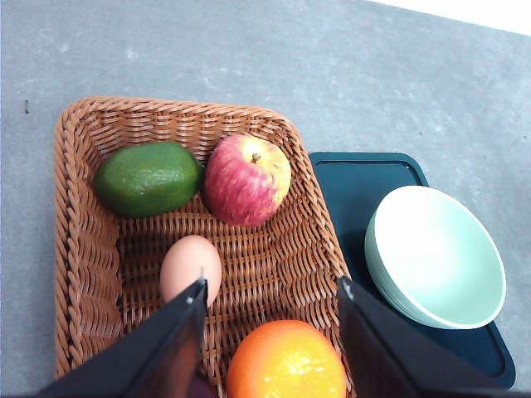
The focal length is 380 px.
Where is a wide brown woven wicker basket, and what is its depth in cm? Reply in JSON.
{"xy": [79, 249], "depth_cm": 23.7}
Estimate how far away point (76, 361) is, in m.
0.205
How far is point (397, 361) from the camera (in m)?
0.079
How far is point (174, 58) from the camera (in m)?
0.440
